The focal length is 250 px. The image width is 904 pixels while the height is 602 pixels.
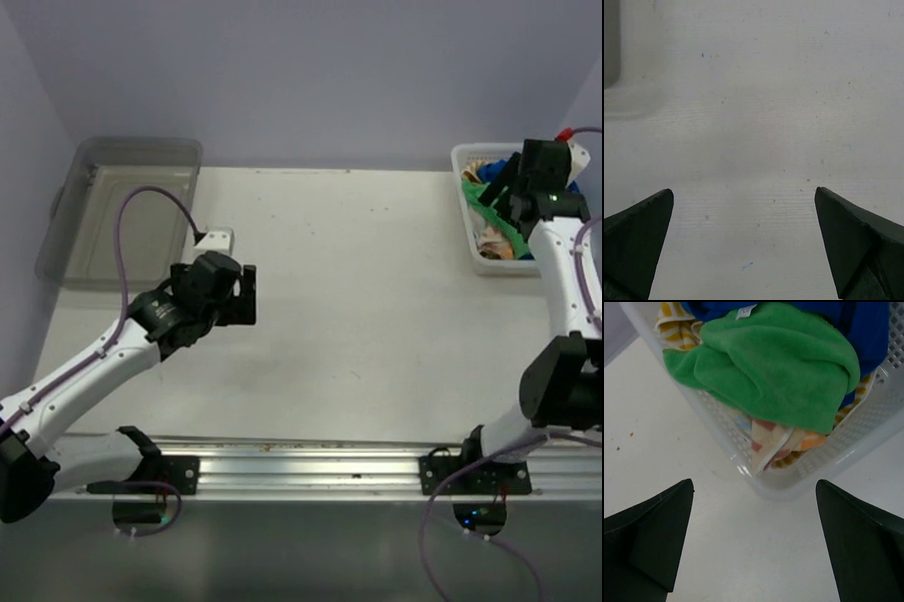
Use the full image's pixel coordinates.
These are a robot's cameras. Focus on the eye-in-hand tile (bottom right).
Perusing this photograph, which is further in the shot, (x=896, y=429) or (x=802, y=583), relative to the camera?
(x=802, y=583)

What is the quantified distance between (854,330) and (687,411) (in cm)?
26.3

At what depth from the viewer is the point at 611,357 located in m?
0.428

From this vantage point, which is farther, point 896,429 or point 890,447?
point 890,447

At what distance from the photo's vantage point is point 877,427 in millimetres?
249

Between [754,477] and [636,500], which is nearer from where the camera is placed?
[754,477]

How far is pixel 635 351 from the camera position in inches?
16.47

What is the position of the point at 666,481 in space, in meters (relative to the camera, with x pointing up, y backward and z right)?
(-0.048, -0.407, -0.145)

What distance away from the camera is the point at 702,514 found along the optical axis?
0.394 metres

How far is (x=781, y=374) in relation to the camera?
8.90 inches

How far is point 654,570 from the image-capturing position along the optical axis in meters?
0.093

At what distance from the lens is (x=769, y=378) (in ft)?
0.716

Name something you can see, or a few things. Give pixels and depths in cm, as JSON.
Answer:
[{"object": "green towel", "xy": [783, 364], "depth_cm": 22.7}]

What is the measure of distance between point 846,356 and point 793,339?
0.055 meters

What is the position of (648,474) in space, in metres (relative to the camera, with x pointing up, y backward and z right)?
(-0.039, -0.414, -0.178)

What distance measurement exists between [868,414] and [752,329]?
17.6 cm

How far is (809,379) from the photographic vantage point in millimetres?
237

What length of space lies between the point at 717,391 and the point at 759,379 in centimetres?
4.9
